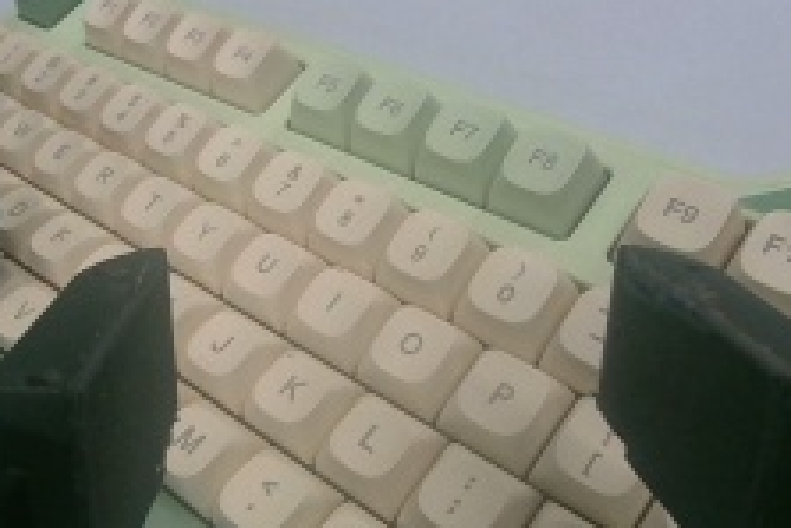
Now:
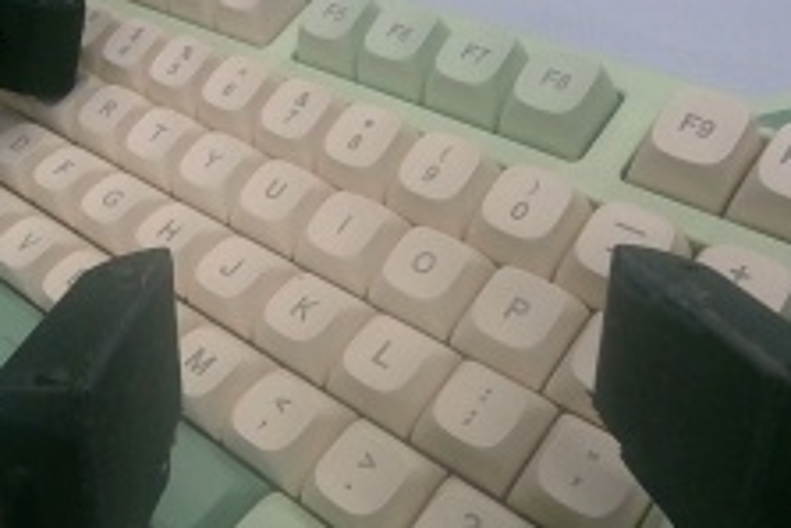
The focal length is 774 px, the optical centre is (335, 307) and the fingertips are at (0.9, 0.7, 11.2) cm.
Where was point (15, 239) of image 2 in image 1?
[12, 307]
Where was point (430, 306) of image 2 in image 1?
[417, 389]
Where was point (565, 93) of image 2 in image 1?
[552, 174]
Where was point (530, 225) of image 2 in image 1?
[515, 308]
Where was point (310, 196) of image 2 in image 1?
[300, 272]
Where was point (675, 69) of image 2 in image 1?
[660, 149]
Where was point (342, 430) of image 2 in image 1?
[328, 515]
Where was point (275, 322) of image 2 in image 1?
[264, 403]
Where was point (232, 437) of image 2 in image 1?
[221, 519]
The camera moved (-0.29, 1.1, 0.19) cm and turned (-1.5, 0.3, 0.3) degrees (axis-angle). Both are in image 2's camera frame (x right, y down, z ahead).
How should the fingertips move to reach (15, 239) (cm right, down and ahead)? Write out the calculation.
In image 1: (12, 307)
Lens distortion: small
With the camera's turn undone = (12, 307) rotated by (1.5, -0.3, -0.3) degrees = (7, 288)
Parallax in y = 288 - 239 = 49 px
Pixels from centre = 288 - 307 = -19 px
Depth = (focal length * move down - pixels from centre * move ahead) / parallax = (774 * 1.1 - (-19) * 0.19) / 49 = (851.4 - (-3.61)) / 49 = 855.01 / 49 = 17.4 cm
Right of the camera = (x - centre x) * depth / focal length = (15 - 335) * 17.4 / 774 = -7.2 cm
Down from the camera = (y - centre y) * depth / focal length = (239 - 307) * 17.4 / 774 = -1.5 cm
Offset = (right, down, depth) - fingertips = (-7.2, -1.5, 17.4) - (0.9, 0.7, 11.2) = (-8.1, -2.2, 6.2) cm
If I closed now, would that point be between the fingertips? no
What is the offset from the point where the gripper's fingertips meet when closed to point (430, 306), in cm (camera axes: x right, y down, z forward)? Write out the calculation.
In image 1: (417, 389)
Lens distortion: small
With the camera's turn undone = (417, 389) rotated by (1.5, -0.3, -0.3) degrees = (413, 368)
Parallax in y = 368 - 306 = 62 px
Pixels from centre = 368 - 307 = 61 px
Depth = (focal length * move down - pixels from centre * move ahead) / parallax = (774 * 1.1 - 61 * 0.19) / 62 = (851.4 - 11.59) / 62 = 839.81 / 62 = 13.5 cm
Right of the camera = (x - centre x) * depth / focal length = (430 - 335) * 13.5 / 774 = 1.7 cm
Down from the camera = (y - centre y) * depth / focal length = (306 - 307) * 13.5 / 774 = 0.0 cm
Offset = (right, down, depth) - fingertips = (1.7, 0.0, 13.5) - (0.9, 0.7, 11.2) = (0.8, -0.7, 2.3) cm
If I closed now, would that point be between the fingertips? no
